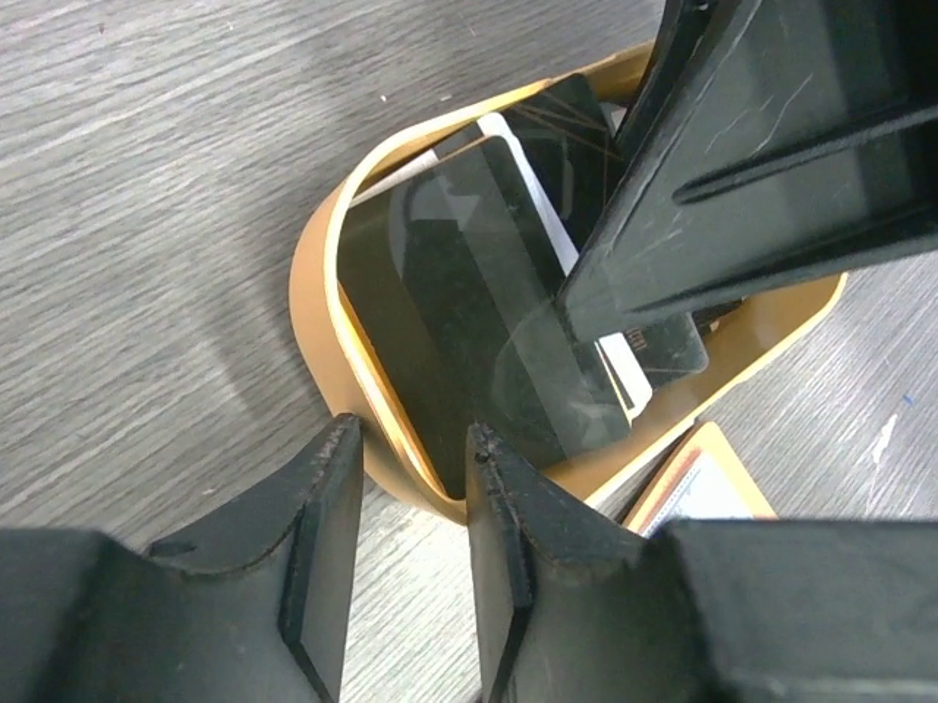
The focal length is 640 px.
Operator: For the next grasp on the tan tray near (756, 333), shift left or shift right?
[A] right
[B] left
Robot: A
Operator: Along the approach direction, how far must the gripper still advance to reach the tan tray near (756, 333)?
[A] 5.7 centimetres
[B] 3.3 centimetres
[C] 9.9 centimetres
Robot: A
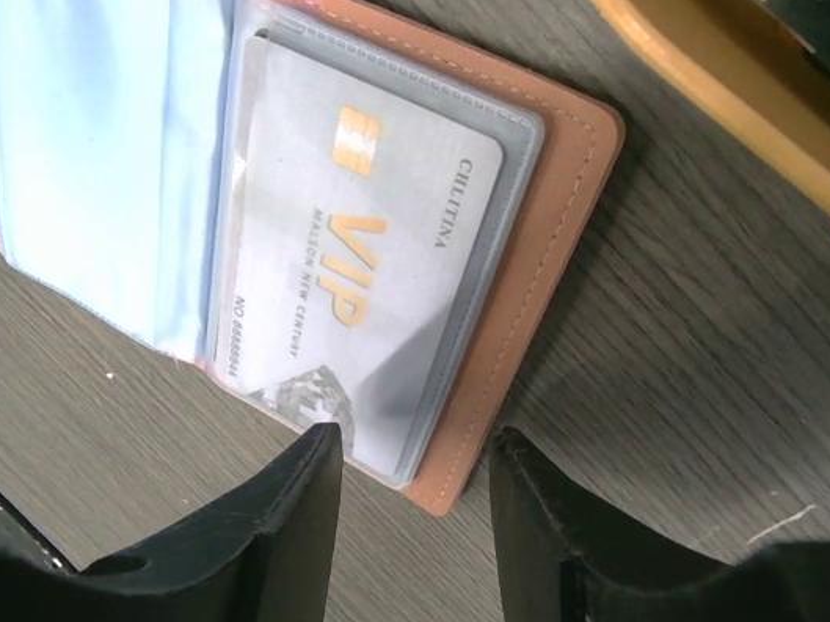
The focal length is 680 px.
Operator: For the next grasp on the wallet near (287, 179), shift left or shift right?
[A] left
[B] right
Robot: A
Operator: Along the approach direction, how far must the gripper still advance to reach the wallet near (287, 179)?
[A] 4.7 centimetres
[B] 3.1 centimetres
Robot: B
